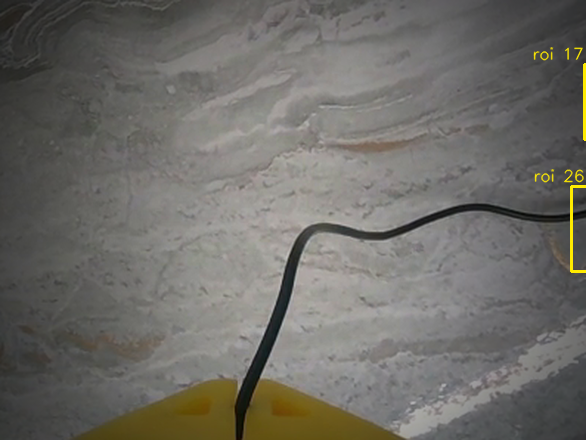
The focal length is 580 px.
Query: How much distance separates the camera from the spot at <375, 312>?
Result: 16.4 cm
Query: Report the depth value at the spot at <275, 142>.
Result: 16.1 cm
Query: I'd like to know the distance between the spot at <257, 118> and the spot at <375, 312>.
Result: 6.3 cm
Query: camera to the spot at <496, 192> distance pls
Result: 15.7 cm
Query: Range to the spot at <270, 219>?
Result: 16.4 cm
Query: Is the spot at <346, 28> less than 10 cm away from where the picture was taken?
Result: No
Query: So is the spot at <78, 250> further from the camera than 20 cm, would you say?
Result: No
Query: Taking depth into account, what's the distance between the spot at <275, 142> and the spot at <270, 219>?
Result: 2.2 cm
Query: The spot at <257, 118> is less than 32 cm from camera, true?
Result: Yes
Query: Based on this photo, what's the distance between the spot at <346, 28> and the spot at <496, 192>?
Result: 5.8 cm
